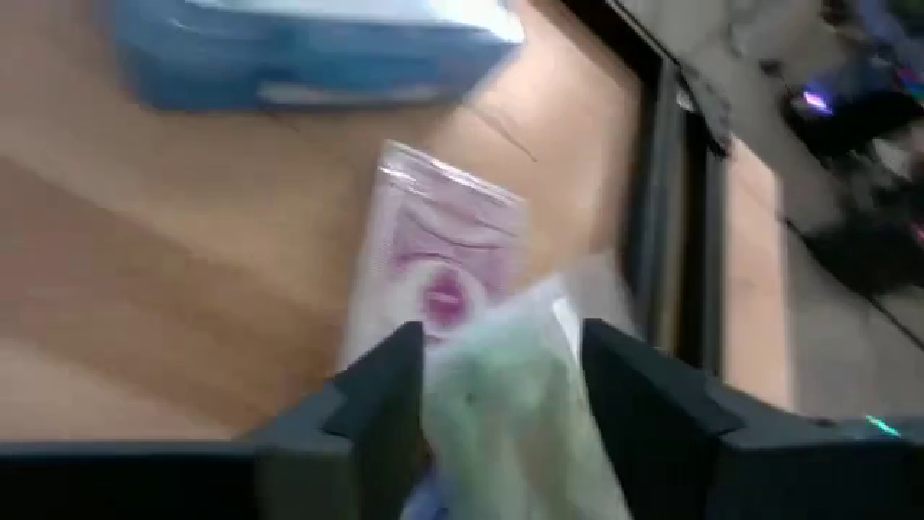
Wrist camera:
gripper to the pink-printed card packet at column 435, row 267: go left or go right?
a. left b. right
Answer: a
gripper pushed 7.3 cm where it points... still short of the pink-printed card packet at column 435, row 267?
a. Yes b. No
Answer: a
